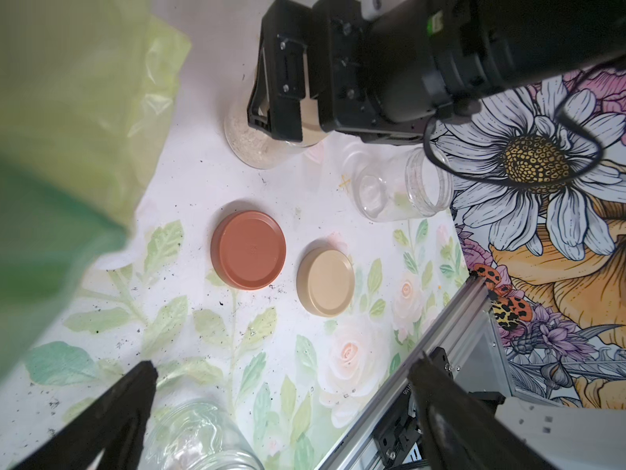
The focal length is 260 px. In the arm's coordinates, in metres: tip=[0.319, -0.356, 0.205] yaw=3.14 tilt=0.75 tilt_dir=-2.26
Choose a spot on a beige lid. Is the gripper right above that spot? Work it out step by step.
Beige lid: pixel (325, 282)
Where the gripper would land: (188, 297)
Error right in the image ~ 0.160 m
Error up in the image ~ 0.005 m
Image right, in the arm's axes = (cos(yaw), sin(yaw)) = (cos(3.14), sin(3.14)) = (-1.000, 0.002)
Image up, in the arm's axes = (-sin(yaw), cos(yaw)) = (-0.002, -1.000)
Move = error right * image right + error up * image up = 0.160 * (-1.000, 0.002) + 0.005 * (-0.002, -1.000) = (-0.160, -0.005) m
Target = tip + move = (0.319, -0.356) + (-0.160, -0.005) = (0.159, -0.361) m
Distance to move = sqrt((-0.160)**2 + (-0.005)**2) = 0.160 m
Lined up (within 0.02 m)? 0.160 >= 0.02, so no
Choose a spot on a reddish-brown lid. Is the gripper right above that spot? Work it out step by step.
Reddish-brown lid: pixel (247, 239)
Where the gripper would land: (188, 297)
Error right in the image ~ 0.055 m
Error up in the image ~ 0.055 m
Image right, in the arm's axes = (cos(yaw), sin(yaw)) = (cos(3.14), sin(3.14)) = (-1.000, 0.002)
Image up, in the arm's axes = (-sin(yaw), cos(yaw)) = (-0.002, -1.000)
Move = error right * image right + error up * image up = 0.055 * (-1.000, 0.002) + 0.055 * (-0.002, -1.000) = (-0.055, -0.055) m
Target = tip + move = (0.319, -0.356) + (-0.055, -0.055) = (0.264, -0.411) m
Distance to move = sqrt((-0.055)**2 + (-0.055)**2) = 0.078 m
Lined up (within 0.02 m)? 0.078 >= 0.02, so no
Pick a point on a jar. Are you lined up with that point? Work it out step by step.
Jar: pixel (401, 188)
Where the gripper would land: (188, 297)
Error right in the image ~ 0.236 m
Error up in the image ~ 0.114 m
Image right, in the arm's axes = (cos(yaw), sin(yaw)) = (cos(3.14), sin(3.14)) = (-1.000, 0.002)
Image up, in the arm's axes = (-sin(yaw), cos(yaw)) = (-0.002, -1.000)
Move = error right * image right + error up * image up = 0.236 * (-1.000, 0.002) + 0.114 * (-0.002, -1.000) = (-0.236, -0.114) m
Target = tip + move = (0.319, -0.356) + (-0.236, -0.114) = (0.083, -0.470) m
Distance to move = sqrt((-0.236)**2 + (-0.114)**2) = 0.262 m
Lined up (within 0.02 m)? 0.262 >= 0.02, so no
